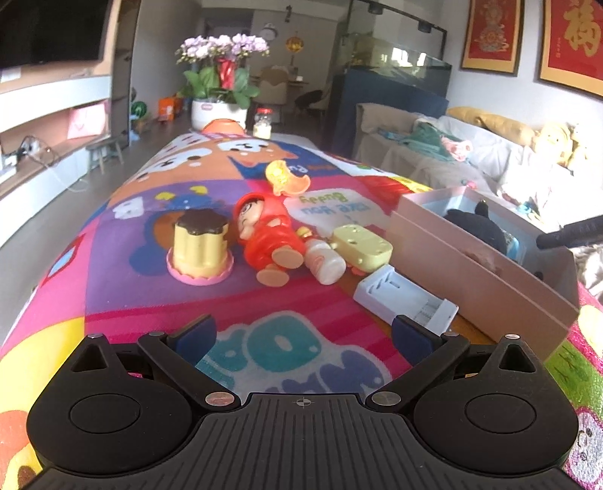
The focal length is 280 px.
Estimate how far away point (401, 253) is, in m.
0.25
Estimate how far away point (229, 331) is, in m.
0.17
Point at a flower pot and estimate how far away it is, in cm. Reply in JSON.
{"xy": [204, 111], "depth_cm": 102.8}
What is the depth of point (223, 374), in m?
0.14
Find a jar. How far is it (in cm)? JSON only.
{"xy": [262, 128], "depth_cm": 117.3}
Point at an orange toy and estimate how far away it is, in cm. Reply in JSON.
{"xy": [287, 184], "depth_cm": 34.4}
